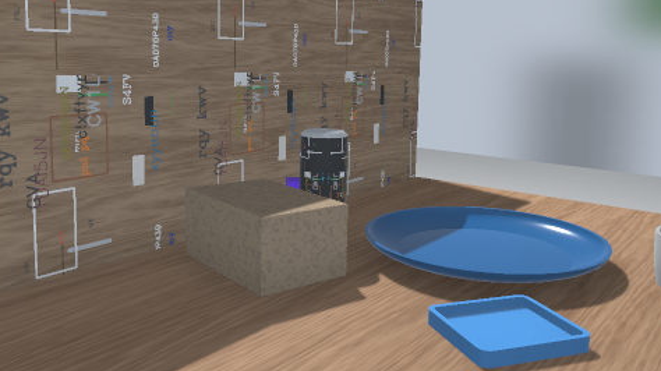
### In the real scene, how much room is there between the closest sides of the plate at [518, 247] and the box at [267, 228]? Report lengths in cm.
3.8

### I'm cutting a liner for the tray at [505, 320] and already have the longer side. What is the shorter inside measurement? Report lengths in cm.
8.0

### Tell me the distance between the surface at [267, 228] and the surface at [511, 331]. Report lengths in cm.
22.4

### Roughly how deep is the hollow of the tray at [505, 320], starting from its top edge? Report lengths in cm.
0.8

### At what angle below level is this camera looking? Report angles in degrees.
12

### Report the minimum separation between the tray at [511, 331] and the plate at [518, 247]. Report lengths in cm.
2.0

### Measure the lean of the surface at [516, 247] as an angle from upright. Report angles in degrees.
90

